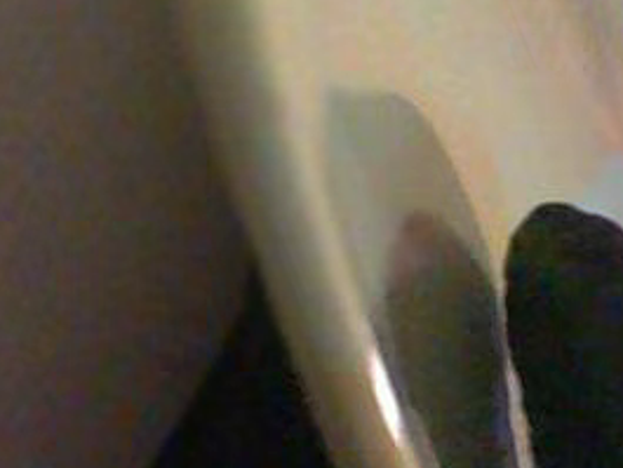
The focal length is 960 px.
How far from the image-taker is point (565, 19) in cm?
17.7

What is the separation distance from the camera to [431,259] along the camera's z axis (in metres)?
0.095

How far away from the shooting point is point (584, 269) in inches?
3.12

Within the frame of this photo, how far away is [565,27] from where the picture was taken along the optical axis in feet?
0.576
